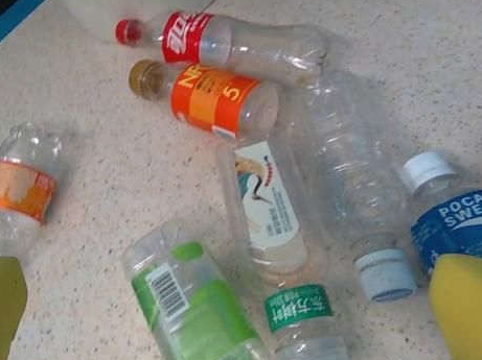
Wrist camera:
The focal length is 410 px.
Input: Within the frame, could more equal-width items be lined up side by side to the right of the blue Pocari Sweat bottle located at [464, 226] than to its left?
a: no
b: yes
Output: a
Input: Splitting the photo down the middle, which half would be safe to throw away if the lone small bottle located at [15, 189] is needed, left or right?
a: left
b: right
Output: b
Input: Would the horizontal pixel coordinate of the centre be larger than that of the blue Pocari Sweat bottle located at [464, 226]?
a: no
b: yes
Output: a
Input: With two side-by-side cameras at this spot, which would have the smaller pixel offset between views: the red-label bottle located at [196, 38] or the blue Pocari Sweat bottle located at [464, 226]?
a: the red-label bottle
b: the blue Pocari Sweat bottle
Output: a
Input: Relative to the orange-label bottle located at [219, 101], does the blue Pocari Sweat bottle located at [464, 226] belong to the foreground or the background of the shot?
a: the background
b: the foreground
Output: b
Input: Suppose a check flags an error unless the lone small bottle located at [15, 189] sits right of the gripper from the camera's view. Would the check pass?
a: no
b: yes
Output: a
